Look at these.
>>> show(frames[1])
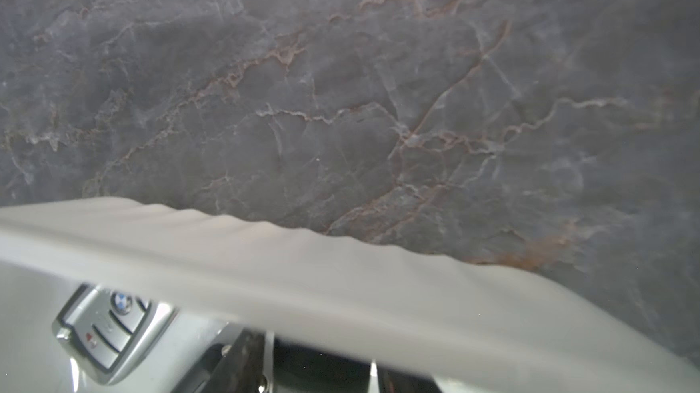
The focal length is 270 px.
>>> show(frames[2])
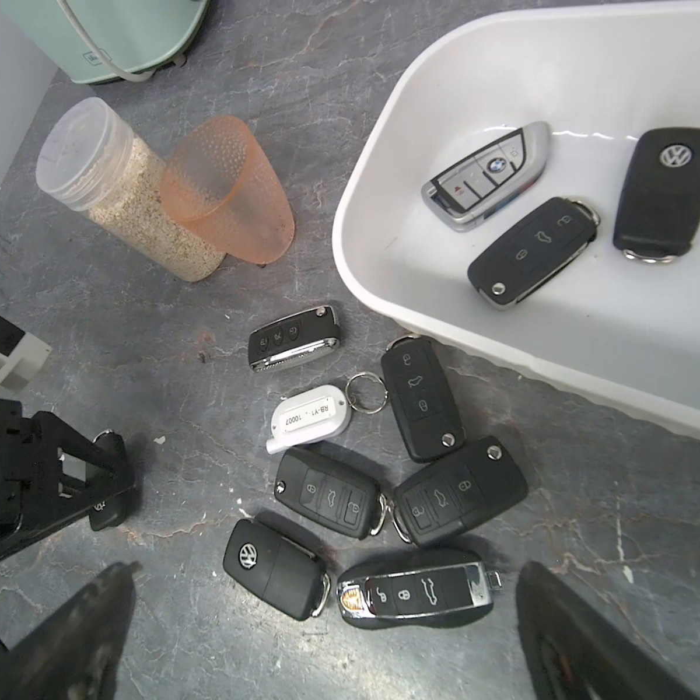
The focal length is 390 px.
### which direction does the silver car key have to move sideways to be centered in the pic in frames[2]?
left

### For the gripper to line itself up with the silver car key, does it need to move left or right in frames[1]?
left

